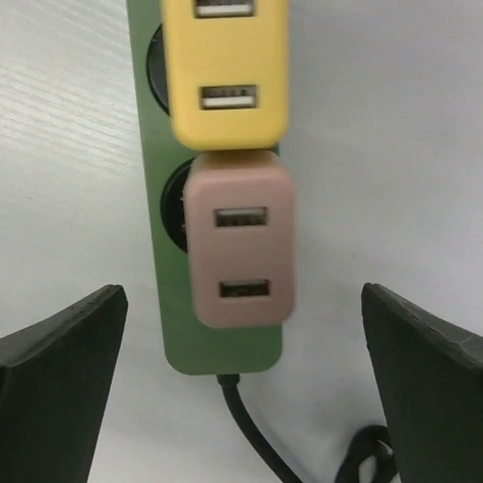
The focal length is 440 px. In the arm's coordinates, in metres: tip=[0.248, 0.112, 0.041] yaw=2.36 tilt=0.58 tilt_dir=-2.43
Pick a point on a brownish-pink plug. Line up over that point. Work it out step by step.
Brownish-pink plug: at (240, 242)
Spot straight below the gripper: (237, 254)
Error right in the image: about -0.001 m
Error up in the image: about 0.030 m
Image right, in the arm's axes = (cos(yaw), sin(yaw)) = (cos(2.36), sin(2.36)) = (-0.710, 0.704)
Image up, in the arm's axes = (-sin(yaw), cos(yaw)) = (-0.704, -0.710)
Move = error right * image right + error up * image up = -0.001 * (-0.710, 0.704) + 0.030 * (-0.704, -0.710) = (-0.020, -0.022) m
New position = tip + move = (0.248, 0.112) + (-0.020, -0.022) = (0.228, 0.090) m
Distance to move = sqrt((-0.020)^2 + (-0.022)^2) = 0.030 m
Lined up already (within 0.02 m)? 0.030 >= 0.02, so no
